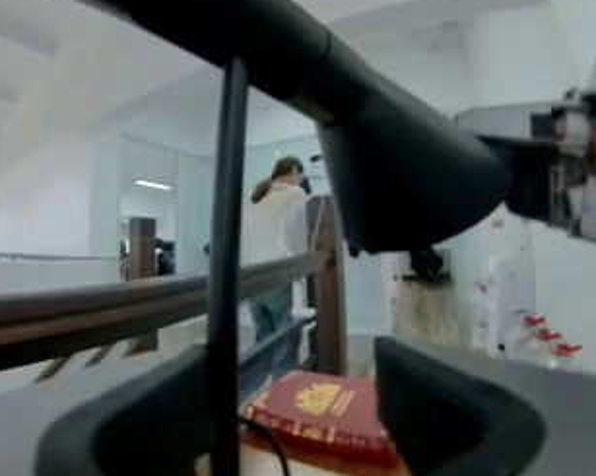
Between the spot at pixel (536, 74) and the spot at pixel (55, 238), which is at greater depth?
the spot at pixel (55, 238)
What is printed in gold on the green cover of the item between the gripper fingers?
The cover is dark red rather than green, and it has a gold emblem with some gold lettering beside it.
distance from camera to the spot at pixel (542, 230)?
around 6 feet
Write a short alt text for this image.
Gripper camera view of a dark red passport-like booklet or book
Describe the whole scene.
Black gripper parts frame a dark red item with gold markings lying on a surface. Behind it are brown rails and a person with tied-back hair in a light top, facing away. The room is bright with pale walls, and some clear containers with red tops stand on the right.
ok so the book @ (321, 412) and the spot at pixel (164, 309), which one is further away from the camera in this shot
the book @ (321, 412)
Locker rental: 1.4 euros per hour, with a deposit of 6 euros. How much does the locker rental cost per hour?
The locker rental costs 1.4 euros per hour.
